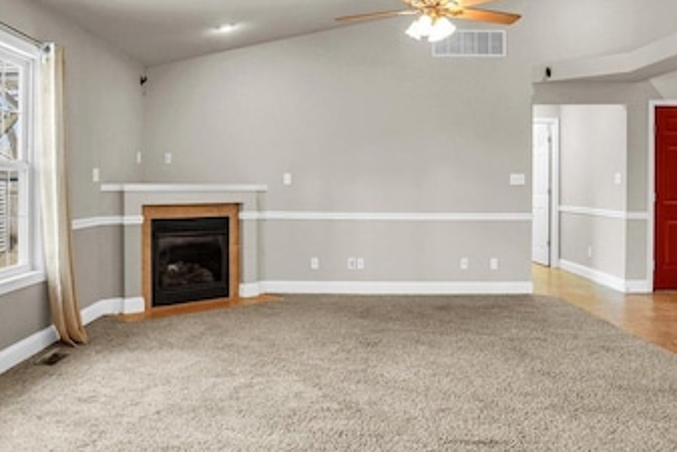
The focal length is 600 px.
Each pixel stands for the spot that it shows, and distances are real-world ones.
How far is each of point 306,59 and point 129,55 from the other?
1.85m

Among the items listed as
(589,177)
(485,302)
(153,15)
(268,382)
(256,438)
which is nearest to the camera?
(256,438)

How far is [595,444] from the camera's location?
2.76m

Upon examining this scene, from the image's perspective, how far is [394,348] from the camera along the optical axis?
447 cm

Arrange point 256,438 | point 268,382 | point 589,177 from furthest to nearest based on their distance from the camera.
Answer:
point 589,177 → point 268,382 → point 256,438

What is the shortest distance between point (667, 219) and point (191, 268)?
538 cm

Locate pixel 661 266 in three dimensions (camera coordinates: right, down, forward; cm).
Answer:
(375, 46, 693)

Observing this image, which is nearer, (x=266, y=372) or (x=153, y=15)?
(x=266, y=372)

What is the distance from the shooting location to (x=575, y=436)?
285 centimetres

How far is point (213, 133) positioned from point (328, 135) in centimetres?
128

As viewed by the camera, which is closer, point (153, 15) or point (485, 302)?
point (153, 15)

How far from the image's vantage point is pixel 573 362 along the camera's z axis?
4.06m

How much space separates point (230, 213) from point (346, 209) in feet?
4.19

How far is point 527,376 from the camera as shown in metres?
3.78

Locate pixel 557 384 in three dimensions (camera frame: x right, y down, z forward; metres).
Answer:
(1.32, 0.95, 3.62)

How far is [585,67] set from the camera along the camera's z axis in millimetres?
6233

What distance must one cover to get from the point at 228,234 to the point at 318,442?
3.76 meters

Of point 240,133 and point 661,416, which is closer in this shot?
point 661,416

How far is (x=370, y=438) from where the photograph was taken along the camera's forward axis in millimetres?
2856

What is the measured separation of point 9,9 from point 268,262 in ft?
11.8

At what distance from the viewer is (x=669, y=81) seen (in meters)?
6.75

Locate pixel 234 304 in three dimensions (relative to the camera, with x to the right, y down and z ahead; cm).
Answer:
(-105, 78, 609)

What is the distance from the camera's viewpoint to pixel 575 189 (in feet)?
26.8
